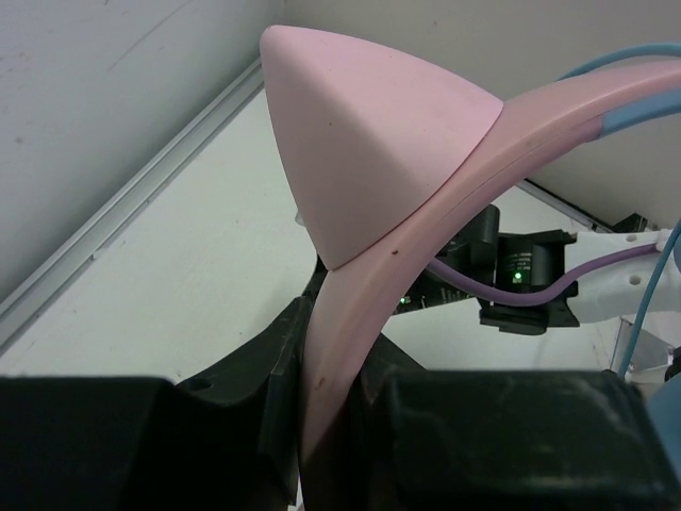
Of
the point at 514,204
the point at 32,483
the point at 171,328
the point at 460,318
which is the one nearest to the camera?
the point at 32,483

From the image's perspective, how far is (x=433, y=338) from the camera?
58.4cm

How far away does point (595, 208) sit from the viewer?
0.764 meters

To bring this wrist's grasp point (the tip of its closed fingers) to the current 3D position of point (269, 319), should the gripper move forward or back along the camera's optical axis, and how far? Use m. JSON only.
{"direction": "forward", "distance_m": 0.405}

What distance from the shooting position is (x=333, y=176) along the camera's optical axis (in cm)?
8.9

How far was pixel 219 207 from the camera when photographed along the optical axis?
1.997 feet

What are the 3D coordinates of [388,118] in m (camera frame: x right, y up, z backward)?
(0.009, 0.028, -0.082)

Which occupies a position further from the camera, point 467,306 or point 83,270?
point 467,306

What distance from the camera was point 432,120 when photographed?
8.2 cm

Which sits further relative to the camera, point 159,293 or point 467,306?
point 467,306

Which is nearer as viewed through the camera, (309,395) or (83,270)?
(309,395)

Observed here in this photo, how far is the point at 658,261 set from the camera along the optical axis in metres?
0.287

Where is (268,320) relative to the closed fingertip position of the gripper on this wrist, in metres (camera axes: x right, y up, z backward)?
(-0.094, -0.063, -0.404)

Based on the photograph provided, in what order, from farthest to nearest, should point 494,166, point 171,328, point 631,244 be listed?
point 171,328 > point 631,244 > point 494,166

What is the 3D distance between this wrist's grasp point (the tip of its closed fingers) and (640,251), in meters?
0.264

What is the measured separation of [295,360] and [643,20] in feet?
2.132

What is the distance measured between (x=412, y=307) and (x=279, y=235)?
0.286 m

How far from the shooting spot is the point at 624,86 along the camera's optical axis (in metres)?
0.072

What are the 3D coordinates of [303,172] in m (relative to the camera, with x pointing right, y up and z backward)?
(-0.009, 0.020, -0.097)

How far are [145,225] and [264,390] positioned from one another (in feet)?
1.896

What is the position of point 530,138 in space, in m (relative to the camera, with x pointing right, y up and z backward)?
(0.033, 0.022, -0.073)

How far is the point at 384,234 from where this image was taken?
8.3 centimetres

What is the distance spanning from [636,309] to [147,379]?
0.366 metres

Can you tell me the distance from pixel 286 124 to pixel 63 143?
52.9cm

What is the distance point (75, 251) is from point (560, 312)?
0.588m

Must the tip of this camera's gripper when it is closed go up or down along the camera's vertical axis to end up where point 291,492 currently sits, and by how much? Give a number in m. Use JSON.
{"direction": "down", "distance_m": 0.036}

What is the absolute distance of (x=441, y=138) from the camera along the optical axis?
7.9 cm
